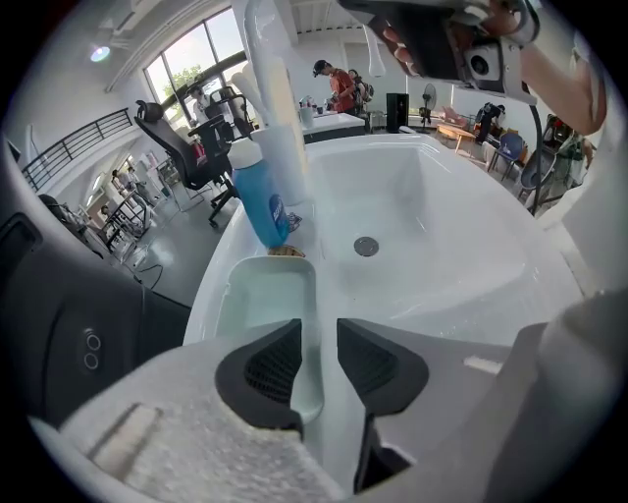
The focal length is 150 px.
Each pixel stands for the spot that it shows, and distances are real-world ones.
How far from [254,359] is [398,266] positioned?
326 mm

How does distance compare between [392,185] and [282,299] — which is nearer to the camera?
[282,299]

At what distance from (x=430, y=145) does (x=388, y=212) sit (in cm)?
22.6

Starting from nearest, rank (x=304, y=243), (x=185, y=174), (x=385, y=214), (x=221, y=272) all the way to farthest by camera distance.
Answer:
(x=221, y=272), (x=304, y=243), (x=385, y=214), (x=185, y=174)

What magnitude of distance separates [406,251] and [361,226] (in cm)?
13.0

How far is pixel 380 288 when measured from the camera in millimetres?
285

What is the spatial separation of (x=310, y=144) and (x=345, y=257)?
337 millimetres

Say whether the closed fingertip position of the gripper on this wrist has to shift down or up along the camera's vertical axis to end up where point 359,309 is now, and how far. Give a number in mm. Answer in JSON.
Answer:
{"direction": "down", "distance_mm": 67}

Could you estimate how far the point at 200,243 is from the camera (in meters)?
1.112

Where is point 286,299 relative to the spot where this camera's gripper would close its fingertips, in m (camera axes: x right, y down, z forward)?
(-0.035, -0.006, 0.020)

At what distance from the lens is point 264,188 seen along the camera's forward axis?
5.03 inches

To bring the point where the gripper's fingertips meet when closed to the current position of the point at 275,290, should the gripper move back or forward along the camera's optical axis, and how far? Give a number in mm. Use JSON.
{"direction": "forward", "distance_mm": 24}

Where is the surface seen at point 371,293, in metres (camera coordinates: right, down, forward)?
(0.114, 0.092, 0.283)

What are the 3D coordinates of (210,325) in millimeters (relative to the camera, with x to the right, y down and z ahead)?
(-86, 64, 98)

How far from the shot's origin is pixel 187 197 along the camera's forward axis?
191.8cm

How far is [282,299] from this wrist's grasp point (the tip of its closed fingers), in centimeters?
4.4

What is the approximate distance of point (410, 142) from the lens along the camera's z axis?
0.320 m

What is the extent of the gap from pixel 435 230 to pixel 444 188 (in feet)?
0.335

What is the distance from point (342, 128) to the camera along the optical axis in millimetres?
721

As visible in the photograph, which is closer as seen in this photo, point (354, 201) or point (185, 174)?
point (354, 201)

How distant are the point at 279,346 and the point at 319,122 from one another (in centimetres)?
116.9

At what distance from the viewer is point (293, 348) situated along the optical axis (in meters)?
0.085

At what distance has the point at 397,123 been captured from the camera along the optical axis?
7.877 feet

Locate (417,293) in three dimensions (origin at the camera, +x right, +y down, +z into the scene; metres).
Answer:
(0.209, 0.093, 0.261)

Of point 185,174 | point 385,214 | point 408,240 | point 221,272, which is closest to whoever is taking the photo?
point 221,272

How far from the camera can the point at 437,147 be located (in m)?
0.275

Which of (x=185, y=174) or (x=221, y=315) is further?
(x=185, y=174)
